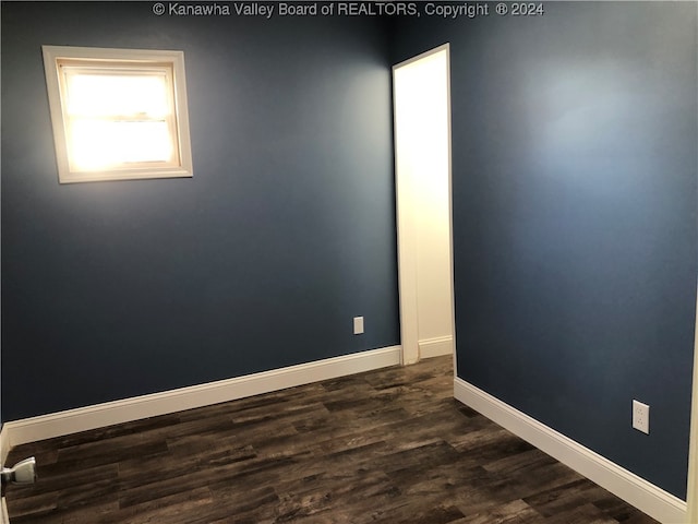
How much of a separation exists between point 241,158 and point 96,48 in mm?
962

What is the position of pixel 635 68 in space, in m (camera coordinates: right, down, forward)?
(1.07, -0.72, 2.20)

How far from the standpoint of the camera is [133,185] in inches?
130

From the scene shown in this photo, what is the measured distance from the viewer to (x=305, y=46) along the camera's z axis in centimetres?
365

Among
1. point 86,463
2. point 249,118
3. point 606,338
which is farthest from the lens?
point 249,118

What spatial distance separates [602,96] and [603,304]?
85cm

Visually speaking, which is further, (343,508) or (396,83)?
(396,83)

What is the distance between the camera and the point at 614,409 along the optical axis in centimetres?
248

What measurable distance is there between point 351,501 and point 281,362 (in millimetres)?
1416

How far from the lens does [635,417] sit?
2.39 meters

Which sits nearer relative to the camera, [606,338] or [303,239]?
[606,338]

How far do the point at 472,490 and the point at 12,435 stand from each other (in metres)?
2.42

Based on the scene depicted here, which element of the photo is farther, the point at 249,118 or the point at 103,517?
the point at 249,118

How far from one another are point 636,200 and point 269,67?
226cm

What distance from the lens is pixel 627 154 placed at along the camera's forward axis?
227 centimetres

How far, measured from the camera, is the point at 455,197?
11.1 feet

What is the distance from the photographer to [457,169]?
3348 millimetres

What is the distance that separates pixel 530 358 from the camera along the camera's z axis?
2943 millimetres

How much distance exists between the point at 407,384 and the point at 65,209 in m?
2.29

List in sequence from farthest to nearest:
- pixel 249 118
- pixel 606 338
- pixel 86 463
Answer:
1. pixel 249 118
2. pixel 86 463
3. pixel 606 338

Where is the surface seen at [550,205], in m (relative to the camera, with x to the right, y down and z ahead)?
(0.92, -0.26, 2.70)

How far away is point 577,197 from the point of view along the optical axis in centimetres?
253

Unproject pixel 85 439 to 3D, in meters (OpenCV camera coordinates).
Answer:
(-1.45, 0.98, 3.25)
